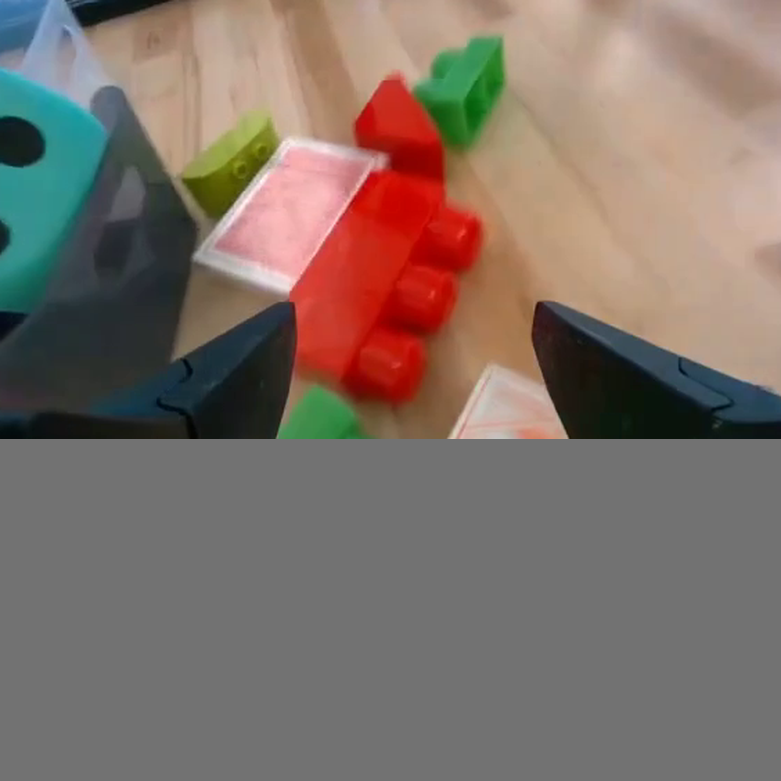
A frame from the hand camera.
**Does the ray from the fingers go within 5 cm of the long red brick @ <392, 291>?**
Yes

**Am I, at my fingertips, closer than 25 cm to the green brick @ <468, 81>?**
Yes

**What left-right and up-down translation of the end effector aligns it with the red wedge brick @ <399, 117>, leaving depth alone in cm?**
Left by 0 cm / up by 4 cm

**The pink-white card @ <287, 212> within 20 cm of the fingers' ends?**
Yes

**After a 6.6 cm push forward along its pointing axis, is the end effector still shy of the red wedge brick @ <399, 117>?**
Yes

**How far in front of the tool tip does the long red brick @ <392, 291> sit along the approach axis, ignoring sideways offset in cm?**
7 cm

